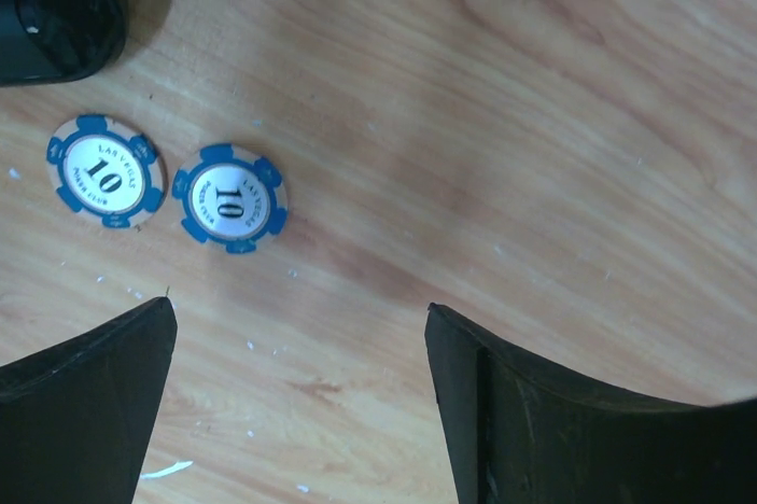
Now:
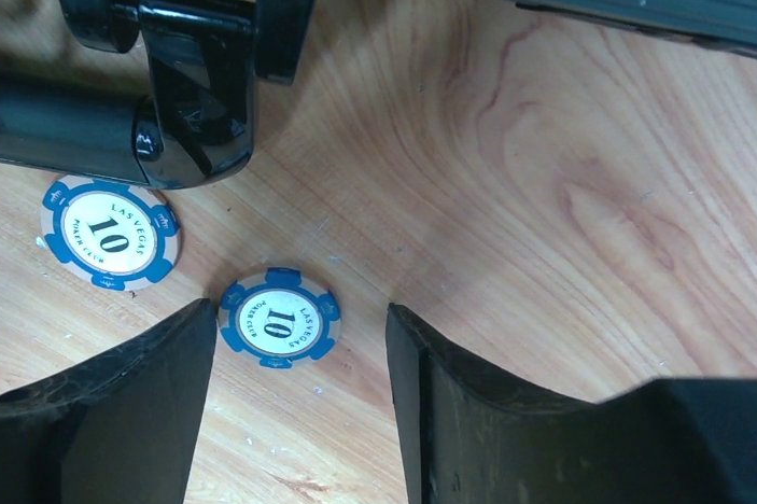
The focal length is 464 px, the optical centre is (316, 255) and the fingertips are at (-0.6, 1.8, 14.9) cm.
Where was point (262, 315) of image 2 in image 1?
[211, 197]
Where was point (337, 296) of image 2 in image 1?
[271, 160]
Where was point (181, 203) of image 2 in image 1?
[111, 102]
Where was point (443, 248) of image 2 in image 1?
[354, 82]
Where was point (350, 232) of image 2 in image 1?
[262, 90]
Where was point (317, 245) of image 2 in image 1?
[237, 111]
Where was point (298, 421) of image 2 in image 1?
[287, 313]
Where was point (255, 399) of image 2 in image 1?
[239, 295]
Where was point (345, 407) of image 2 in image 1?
[325, 288]
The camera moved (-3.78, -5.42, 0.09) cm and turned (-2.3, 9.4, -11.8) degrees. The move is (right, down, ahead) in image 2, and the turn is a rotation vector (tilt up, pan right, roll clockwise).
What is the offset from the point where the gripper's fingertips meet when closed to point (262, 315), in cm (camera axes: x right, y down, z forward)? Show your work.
Same point in image 1: (211, 197)
Lens distortion: small
Without the rotation = (211, 197) rotated by (2.3, -9.4, 11.8) degrees = (144, 145)
Parallax in y = 145 - 315 = -170 px
Pixels from centre = 145 - 255 = -110 px
Depth = (focal length * move down - pixels from centre * move ahead) / parallax = (464 * (-5.42) - (-110) * 0.09) / (-170) = (-2514.88 - (-9.9)) / (-170) = -2504.98 / (-170) = 14.7 cm
Right of the camera = (x - centre x) * depth / focal length = (262 - 316) * 14.7 / 464 = -1.7 cm
Down from the camera = (y - centre y) * depth / focal length = (315 - 255) * 14.7 / 464 = 1.9 cm
From the fingertips = (right, down, depth) - fingertips = (-1.7, 1.9, 14.7) - (-0.6, 1.8, 14.9) = (-1.1, 0.1, -0.2) cm
Is that point where the fingertips would close? yes
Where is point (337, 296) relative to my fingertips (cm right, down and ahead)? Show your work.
Same point in image 1: (271, 160)
Lens distortion: small
Without the rotation = (271, 160) rotated by (2.3, -9.4, 11.8) degrees = (215, 122)
Parallax in y = 122 - 296 = -174 px
Pixels from centre = 122 - 255 = -133 px
Depth = (focal length * move down - pixels from centre * move ahead) / parallax = (464 * (-5.42) - (-133) * 0.09) / (-174) = (-2514.88 - (-11.97)) / (-174) = -2502.91 / (-174) = 14.4 cm
Right of the camera = (x - centre x) * depth / focal length = (337 - 316) * 14.4 / 464 = 0.7 cm
Down from the camera = (y - centre y) * depth / focal length = (296 - 255) * 14.4 / 464 = 1.3 cm
From the fingertips = (right, down, depth) - fingertips = (0.7, 1.3, 14.4) - (-0.6, 1.8, 14.9) = (1.3, -0.5, -0.5) cm
Is that point where the fingertips would close? yes
